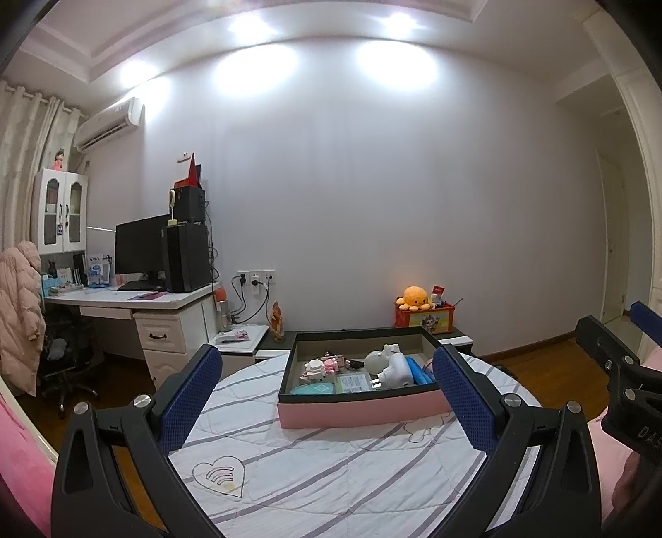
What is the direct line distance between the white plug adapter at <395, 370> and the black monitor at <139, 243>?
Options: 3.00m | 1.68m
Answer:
1.68m
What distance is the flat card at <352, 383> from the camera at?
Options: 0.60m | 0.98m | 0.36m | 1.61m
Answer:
0.36m
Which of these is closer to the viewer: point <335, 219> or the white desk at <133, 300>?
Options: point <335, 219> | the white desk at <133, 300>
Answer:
the white desk at <133, 300>
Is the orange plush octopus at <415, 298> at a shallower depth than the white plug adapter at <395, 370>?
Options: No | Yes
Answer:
No
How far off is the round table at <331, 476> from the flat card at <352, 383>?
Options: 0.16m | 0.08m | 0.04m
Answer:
0.16m
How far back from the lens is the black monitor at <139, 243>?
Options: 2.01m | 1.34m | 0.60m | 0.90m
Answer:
1.34m
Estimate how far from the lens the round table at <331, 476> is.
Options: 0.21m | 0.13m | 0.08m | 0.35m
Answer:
0.21m
